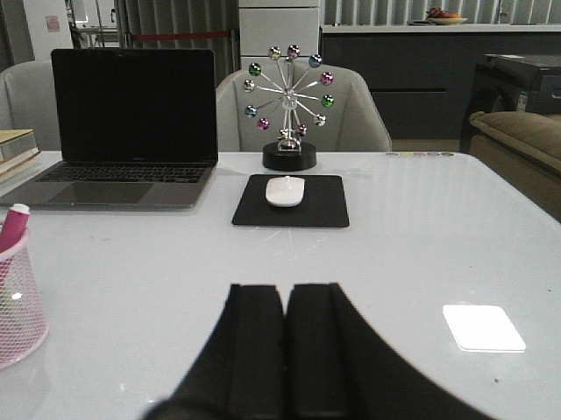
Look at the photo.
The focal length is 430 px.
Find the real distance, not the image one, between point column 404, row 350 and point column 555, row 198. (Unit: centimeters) around 101.8 centimeters
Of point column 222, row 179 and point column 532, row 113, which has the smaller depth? point column 222, row 179
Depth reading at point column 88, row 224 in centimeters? around 59.9 centimeters
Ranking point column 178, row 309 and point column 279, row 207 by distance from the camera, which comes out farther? point column 279, row 207
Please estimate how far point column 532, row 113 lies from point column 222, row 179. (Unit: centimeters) around 123.7 centimeters
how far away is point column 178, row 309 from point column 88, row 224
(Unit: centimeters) around 25.0 centimeters
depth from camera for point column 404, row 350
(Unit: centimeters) around 36.8 centimeters
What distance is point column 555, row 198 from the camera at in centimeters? around 115.7 centimeters
